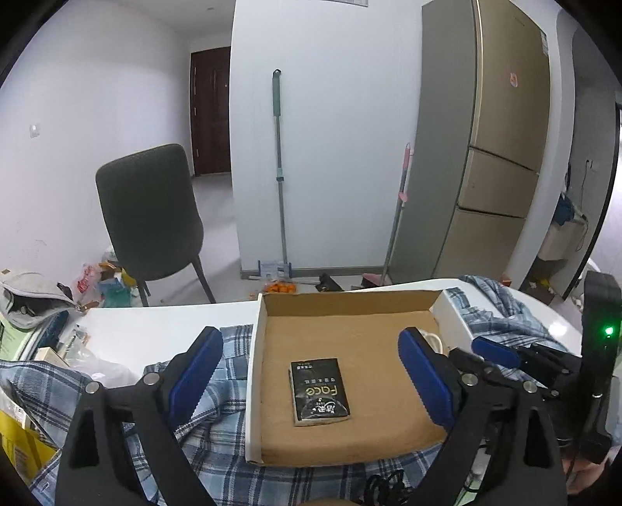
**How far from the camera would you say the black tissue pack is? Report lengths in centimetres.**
19.6 centimetres

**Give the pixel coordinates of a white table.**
<155, 323>

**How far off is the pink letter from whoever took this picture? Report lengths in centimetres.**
Not found

